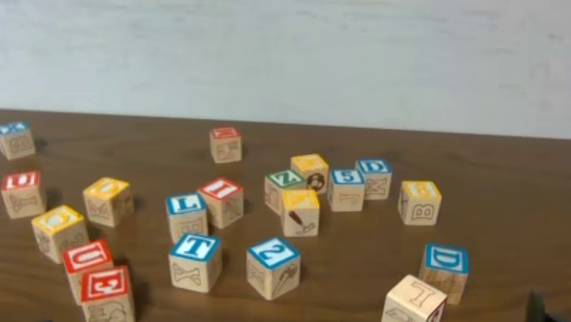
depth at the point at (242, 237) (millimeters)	400
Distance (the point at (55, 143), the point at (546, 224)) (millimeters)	543
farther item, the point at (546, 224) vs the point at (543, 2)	point at (543, 2)
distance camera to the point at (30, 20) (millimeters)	585
